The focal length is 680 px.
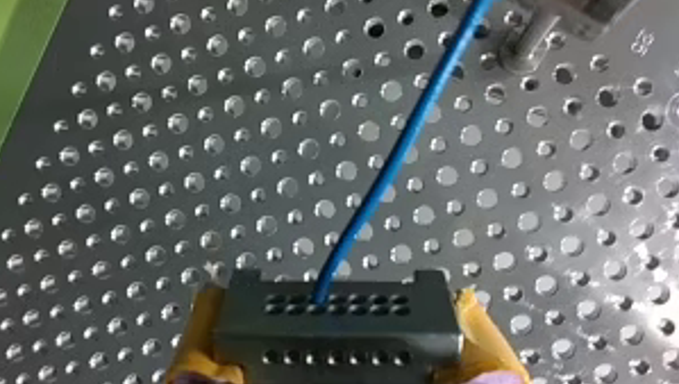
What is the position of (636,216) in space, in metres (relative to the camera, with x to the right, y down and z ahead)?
(0.124, 0.011, 0.289)

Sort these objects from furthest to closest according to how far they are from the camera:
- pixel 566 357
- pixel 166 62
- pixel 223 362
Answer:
pixel 166 62 > pixel 566 357 > pixel 223 362

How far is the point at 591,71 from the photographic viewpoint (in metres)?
0.290

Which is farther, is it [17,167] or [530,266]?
[17,167]

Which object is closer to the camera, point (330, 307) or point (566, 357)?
point (330, 307)

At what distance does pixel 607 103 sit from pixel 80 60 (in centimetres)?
23.7

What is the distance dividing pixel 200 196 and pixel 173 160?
0.021 meters

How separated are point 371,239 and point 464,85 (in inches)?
3.09

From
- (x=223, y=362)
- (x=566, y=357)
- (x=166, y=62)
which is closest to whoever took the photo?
(x=223, y=362)

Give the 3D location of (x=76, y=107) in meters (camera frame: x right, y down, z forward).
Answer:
(-0.125, -0.040, 0.325)

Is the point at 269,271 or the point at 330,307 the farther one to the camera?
the point at 269,271

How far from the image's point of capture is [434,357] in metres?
0.117

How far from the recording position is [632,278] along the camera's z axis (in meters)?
0.291

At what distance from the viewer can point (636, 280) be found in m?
0.290

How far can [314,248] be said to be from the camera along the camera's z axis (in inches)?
12.24

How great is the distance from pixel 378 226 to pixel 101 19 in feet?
0.528

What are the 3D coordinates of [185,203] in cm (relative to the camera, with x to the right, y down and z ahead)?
(-7.2, 0.5, 31.9)

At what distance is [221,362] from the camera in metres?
0.119

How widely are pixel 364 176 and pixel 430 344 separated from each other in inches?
7.55

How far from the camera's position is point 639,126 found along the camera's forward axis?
28.8cm

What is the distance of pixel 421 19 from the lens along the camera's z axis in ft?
0.980

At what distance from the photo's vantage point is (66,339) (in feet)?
1.096

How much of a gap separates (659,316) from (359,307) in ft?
0.703
